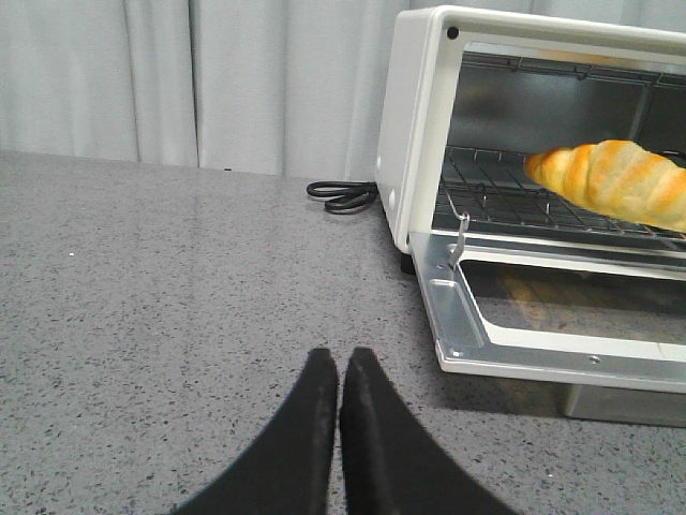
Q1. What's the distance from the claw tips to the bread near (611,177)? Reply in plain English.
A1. I estimate 33.2 centimetres.

